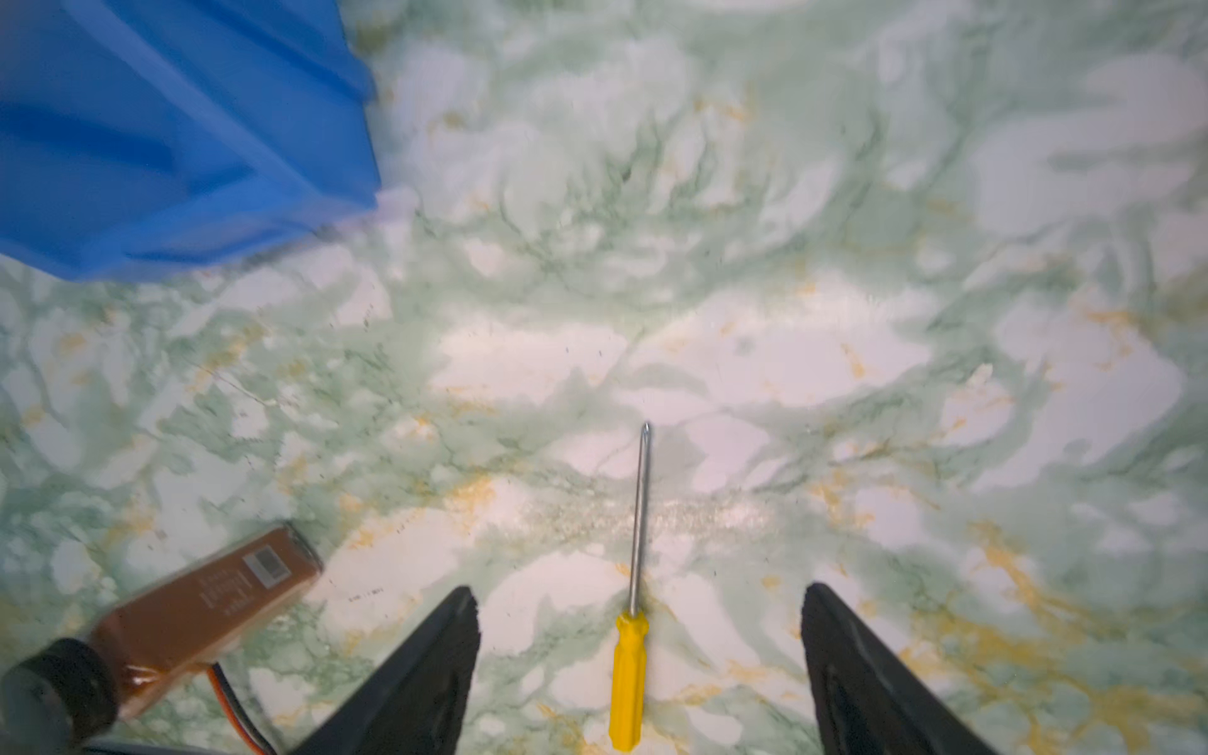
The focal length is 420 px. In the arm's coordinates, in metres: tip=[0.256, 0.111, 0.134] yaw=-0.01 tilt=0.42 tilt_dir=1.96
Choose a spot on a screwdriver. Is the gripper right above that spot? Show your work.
Screwdriver: pixel (631, 622)
Where the gripper would land: (658, 457)
Error right in the picture ≈ -0.012 m
Error up in the picture ≈ -0.081 m
Picture right, in the arm's axes = (cos(yaw), sin(yaw)) = (cos(-0.01), sin(-0.01)) = (1.000, -0.010)
Picture up, in the arm's axes = (-sin(yaw), cos(yaw)) = (0.010, 1.000)
Move = error right * picture right + error up * picture up = -0.012 * (1.000, -0.010) + (-0.081) * (0.010, 1.000) = (-0.013, -0.081) m
Target = tip + move = (0.256, 0.111) + (-0.013, -0.081) = (0.243, 0.030) m
Length of the move = sqrt((-0.013)^2 + (-0.081)^2) = 0.082 m
Lined up (within 0.02 m)? 0.082 >= 0.02, so no
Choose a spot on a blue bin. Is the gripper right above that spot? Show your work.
Blue bin: pixel (186, 148)
Where the gripper would land: (658, 457)
Error right in the picture ≈ -0.281 m
Error up in the picture ≈ 0.160 m
Picture right, in the arm's axes = (cos(yaw), sin(yaw)) = (cos(-0.01), sin(-0.01)) = (1.000, -0.010)
Picture up, in the arm's axes = (-sin(yaw), cos(yaw)) = (0.010, 1.000)
Move = error right * picture right + error up * picture up = -0.281 * (1.000, -0.010) + 0.160 * (0.010, 1.000) = (-0.279, 0.163) m
Target = tip + move = (0.256, 0.111) + (-0.279, 0.163) = (-0.023, 0.274) m
Length of the move = sqrt((-0.279)^2 + 0.163^2) = 0.323 m
Lined up (within 0.02 m)? 0.323 >= 0.02, so no
